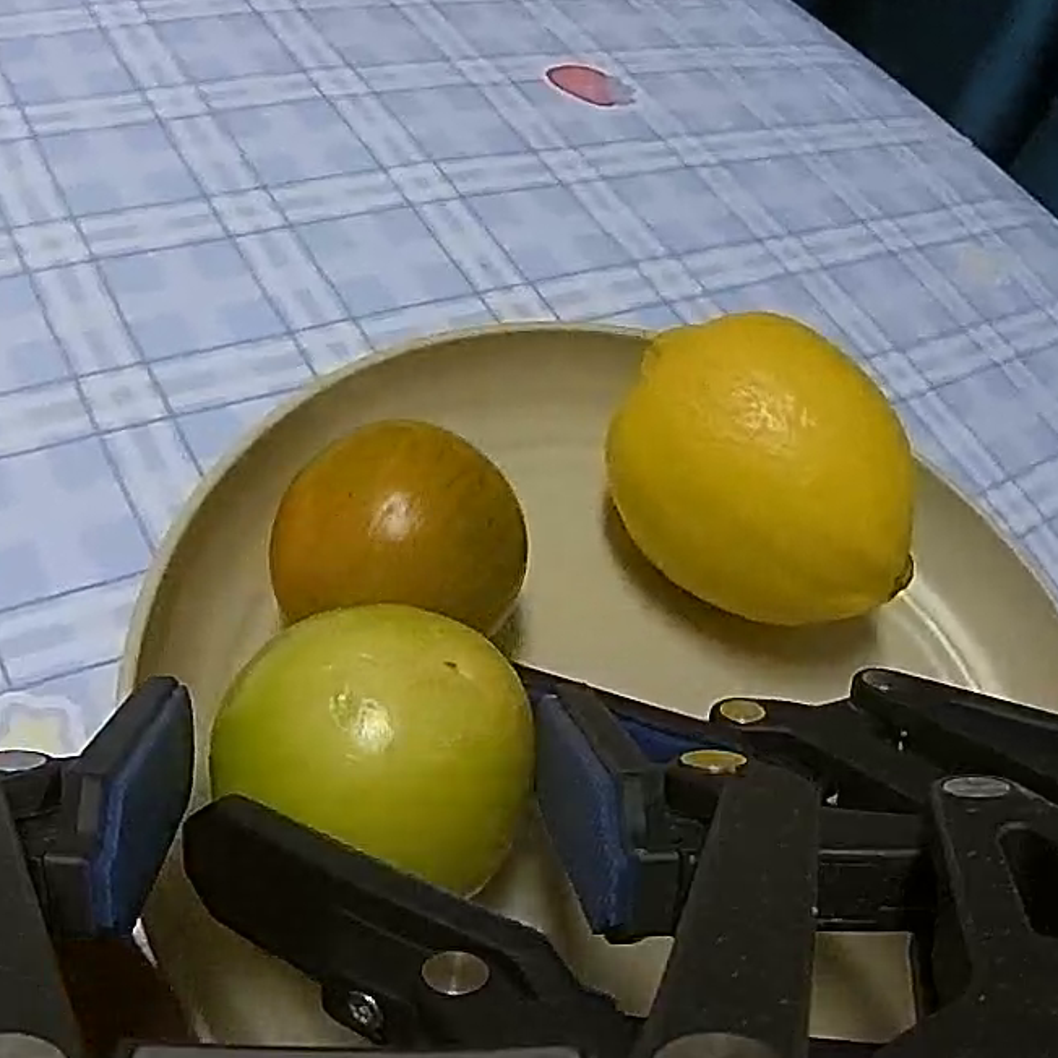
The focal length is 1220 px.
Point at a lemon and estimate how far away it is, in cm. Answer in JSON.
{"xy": [755, 455], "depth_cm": 21.0}
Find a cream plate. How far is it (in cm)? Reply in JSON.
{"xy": [529, 396], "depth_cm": 25.1}
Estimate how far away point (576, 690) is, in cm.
14.8
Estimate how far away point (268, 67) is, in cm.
35.3
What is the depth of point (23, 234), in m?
0.281
